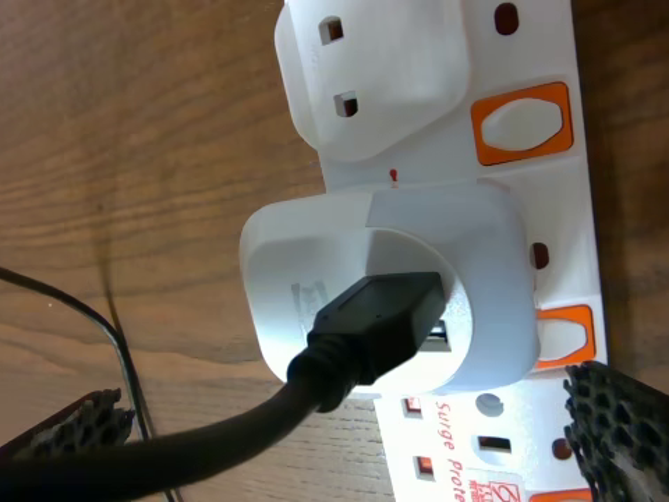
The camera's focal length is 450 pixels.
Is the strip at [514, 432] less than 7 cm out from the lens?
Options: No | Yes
No

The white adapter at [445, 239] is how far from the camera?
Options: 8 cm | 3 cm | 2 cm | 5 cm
8 cm

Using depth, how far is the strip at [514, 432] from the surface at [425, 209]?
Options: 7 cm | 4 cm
7 cm

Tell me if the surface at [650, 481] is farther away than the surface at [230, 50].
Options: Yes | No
No

